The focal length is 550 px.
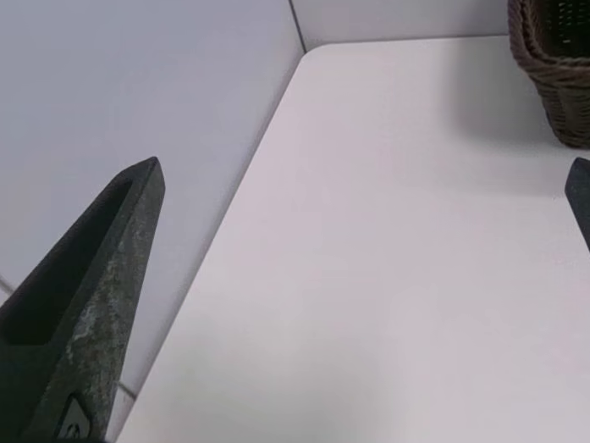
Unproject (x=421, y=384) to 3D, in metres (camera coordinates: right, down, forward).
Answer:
(0.075, 0.096, 0.326)

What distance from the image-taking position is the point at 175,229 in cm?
40.6

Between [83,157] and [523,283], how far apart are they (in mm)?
281

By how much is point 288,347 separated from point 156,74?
20.5cm

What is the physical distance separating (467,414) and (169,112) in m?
0.275

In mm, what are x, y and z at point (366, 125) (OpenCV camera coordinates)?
(64, -86, 484)

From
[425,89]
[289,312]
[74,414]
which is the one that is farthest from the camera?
[425,89]

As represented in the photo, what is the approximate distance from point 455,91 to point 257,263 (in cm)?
23.6

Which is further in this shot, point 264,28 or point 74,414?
point 264,28

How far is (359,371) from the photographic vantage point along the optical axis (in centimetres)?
34.2

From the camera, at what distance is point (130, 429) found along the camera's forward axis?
14.20 inches

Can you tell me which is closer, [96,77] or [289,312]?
[96,77]

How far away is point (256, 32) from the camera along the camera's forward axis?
0.497 metres

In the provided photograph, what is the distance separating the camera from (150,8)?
36.2 cm

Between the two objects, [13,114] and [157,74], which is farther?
[157,74]

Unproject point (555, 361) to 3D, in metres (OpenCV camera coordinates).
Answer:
(0.150, 0.080, 0.311)

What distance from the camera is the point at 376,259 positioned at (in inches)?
15.36

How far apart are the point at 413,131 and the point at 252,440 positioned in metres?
0.275

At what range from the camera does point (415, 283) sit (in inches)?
14.54

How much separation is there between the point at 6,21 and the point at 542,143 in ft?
1.208

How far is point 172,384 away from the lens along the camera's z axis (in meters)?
0.373

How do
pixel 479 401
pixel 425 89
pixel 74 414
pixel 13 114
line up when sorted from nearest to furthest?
pixel 74 414, pixel 13 114, pixel 479 401, pixel 425 89

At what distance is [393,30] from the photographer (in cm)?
54.8
